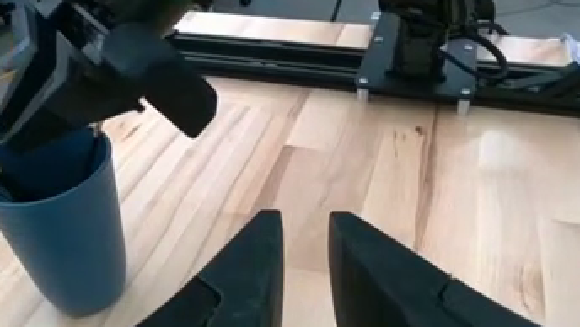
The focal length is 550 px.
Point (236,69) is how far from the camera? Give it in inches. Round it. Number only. 26
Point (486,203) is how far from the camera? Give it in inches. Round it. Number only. 19
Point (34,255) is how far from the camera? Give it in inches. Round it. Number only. 13
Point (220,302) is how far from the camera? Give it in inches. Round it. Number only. 3
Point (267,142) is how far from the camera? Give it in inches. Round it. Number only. 22
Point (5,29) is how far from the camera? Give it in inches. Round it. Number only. 112
